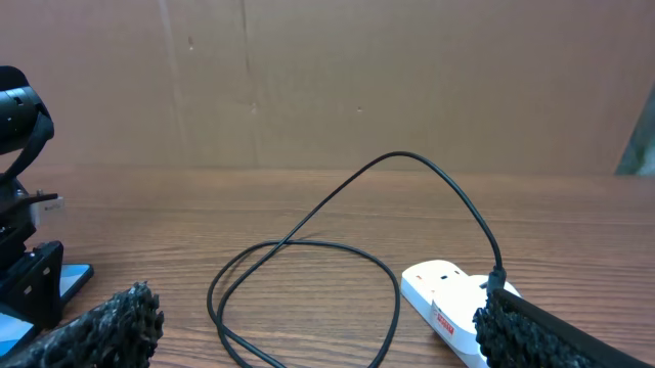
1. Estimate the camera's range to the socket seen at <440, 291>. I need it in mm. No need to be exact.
280 mm
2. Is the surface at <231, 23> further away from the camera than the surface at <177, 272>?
Yes
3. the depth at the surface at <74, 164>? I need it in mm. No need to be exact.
675 mm
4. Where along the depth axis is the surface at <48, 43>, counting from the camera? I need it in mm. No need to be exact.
577 mm
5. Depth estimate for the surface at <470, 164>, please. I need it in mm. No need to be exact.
618 mm
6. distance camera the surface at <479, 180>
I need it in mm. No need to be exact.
583 mm
